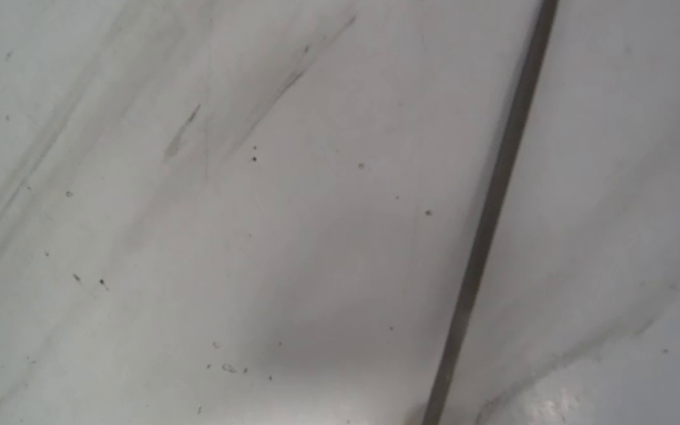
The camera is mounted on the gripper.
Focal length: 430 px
Operator: So how much further back is the spot at pixel <10, 139> than the spot at pixel <532, 236>, then in millimetres? Tell me briefly.
Robot: Approximately 24 millimetres.
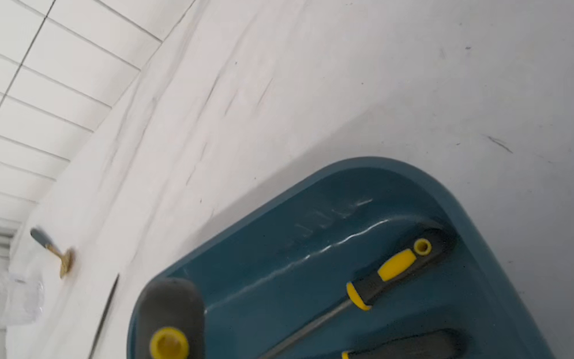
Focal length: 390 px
Operator: So how much further back is the spot at pixel <15, 267> than the spot at pixel <439, 193>, then in millimetres? Tell me briefly.
Robot: Approximately 433 millimetres.
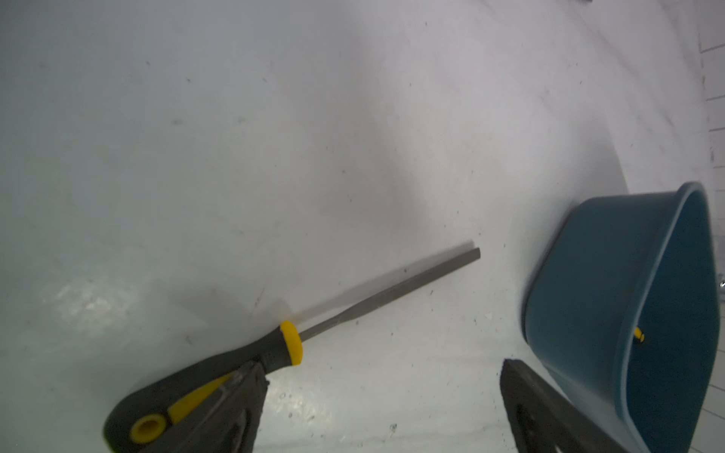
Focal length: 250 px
Operator: So how much further back is the spot at pixel <632, 27> than the spot at pixel <367, 221>, then in millimetres? Tell me briefly.
Robot: Approximately 113 millimetres.
